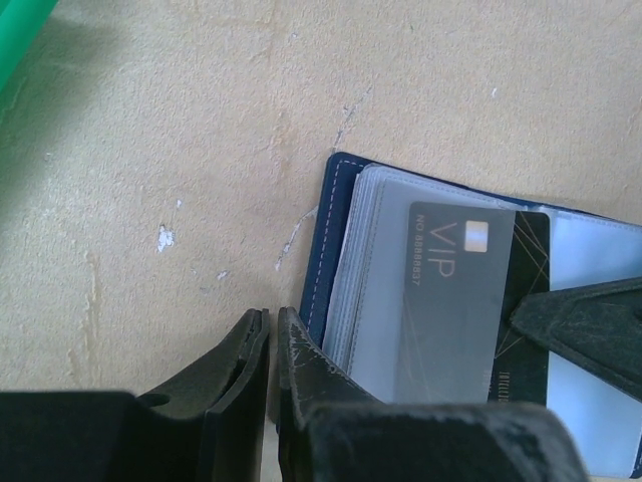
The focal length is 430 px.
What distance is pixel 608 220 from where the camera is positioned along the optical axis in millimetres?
192

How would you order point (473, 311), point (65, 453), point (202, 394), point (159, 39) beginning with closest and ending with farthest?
point (65, 453)
point (202, 394)
point (159, 39)
point (473, 311)

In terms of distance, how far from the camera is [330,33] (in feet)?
0.511

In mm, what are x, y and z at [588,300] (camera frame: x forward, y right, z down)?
(149, 90, 20)

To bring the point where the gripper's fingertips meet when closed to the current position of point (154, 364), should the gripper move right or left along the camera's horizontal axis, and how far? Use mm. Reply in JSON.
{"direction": "left", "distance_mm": 39}

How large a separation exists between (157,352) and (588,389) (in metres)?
0.161

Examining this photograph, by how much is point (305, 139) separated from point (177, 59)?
50 mm

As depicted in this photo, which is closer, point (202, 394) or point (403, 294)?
point (202, 394)

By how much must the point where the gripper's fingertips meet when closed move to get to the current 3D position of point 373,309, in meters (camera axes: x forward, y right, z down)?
(0.006, 0.035, -0.002)

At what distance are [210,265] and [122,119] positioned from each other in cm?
5.5

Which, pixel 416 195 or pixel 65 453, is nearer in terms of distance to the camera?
pixel 65 453

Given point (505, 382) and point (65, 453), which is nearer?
point (65, 453)

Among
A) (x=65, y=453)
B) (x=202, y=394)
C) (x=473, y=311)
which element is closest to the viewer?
(x=65, y=453)

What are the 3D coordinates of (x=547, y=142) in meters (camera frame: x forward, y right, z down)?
(0.184, 0.094, -0.041)

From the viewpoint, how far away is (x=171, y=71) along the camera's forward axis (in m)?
0.140

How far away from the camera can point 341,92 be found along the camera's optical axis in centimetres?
15.8

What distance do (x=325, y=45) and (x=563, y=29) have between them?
0.105 meters

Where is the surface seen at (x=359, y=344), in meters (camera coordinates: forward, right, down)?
(0.152, 0.013, 0.036)

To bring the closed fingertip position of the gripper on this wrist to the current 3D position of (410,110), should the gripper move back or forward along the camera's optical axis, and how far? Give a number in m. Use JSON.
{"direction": "forward", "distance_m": 0.019}

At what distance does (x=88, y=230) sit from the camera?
13.4 centimetres

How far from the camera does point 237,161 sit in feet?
0.484

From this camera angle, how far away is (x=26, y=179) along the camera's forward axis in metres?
0.129

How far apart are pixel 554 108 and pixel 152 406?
189 mm

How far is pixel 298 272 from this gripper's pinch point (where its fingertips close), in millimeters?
19

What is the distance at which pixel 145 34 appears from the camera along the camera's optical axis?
0.138 metres

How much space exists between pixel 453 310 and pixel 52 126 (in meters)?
0.149

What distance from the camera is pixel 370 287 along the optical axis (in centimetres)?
15.2
